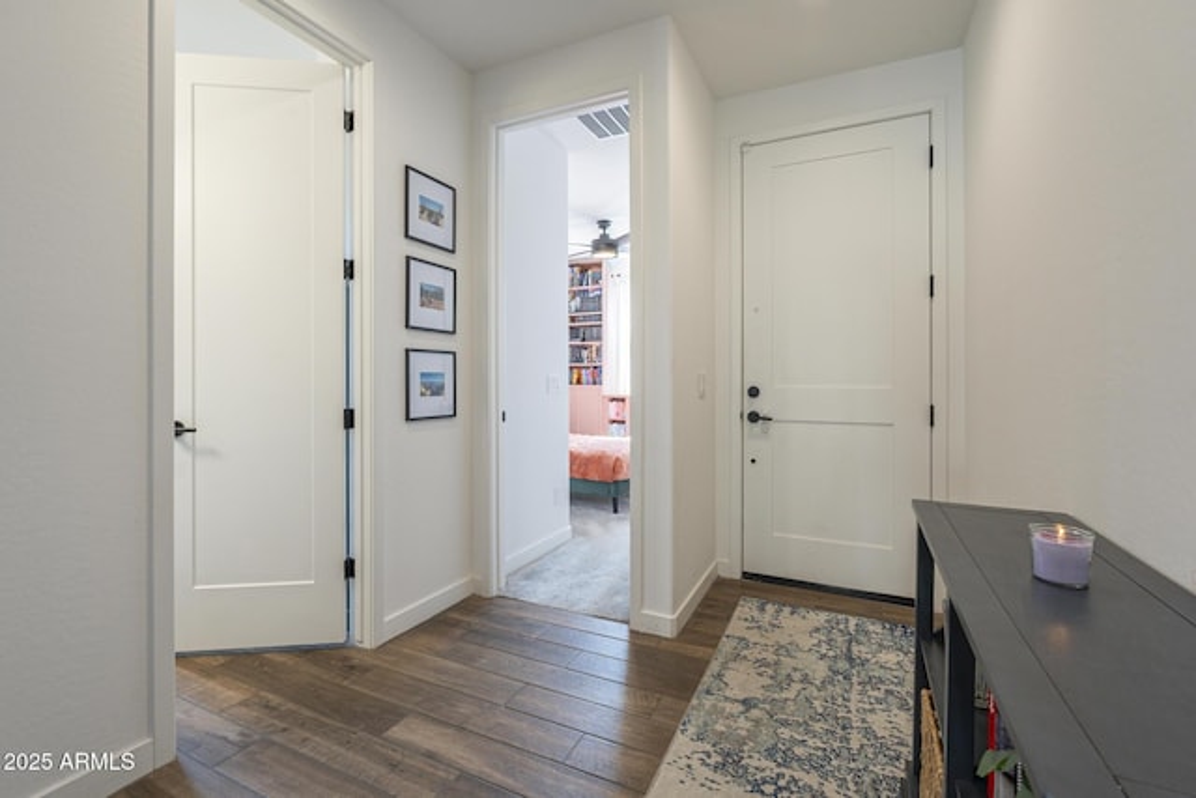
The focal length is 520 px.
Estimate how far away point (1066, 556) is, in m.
0.808
